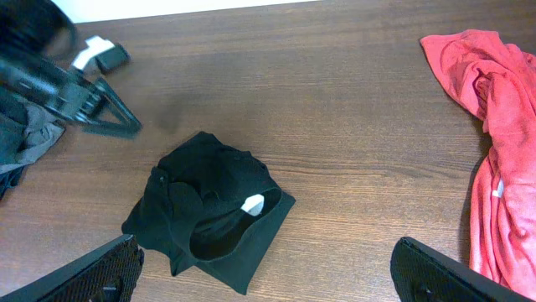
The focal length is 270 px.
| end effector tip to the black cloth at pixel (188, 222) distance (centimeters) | 27.4 |
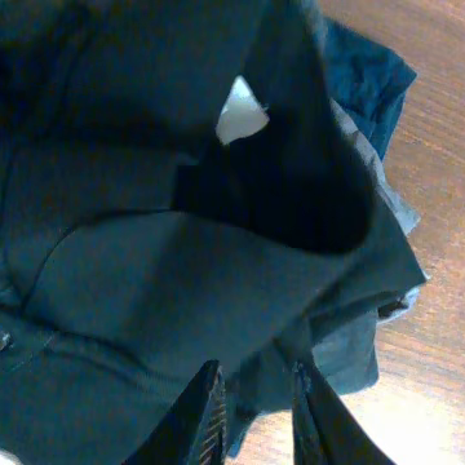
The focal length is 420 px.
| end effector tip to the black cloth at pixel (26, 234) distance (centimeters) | 10.0 |
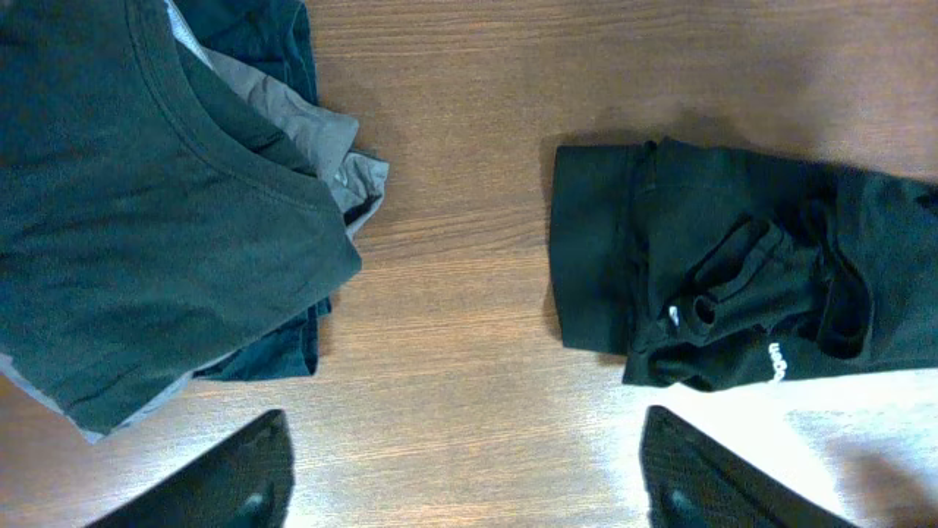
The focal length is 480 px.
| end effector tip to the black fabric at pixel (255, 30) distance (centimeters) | 39.8 |
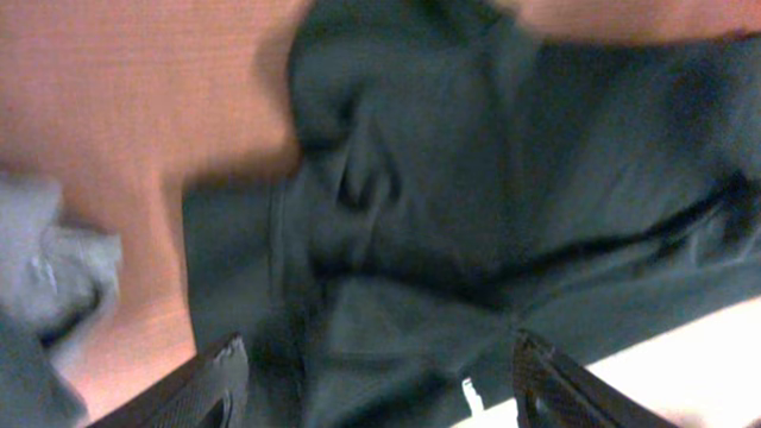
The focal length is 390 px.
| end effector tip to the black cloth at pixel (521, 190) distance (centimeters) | 27.5 |
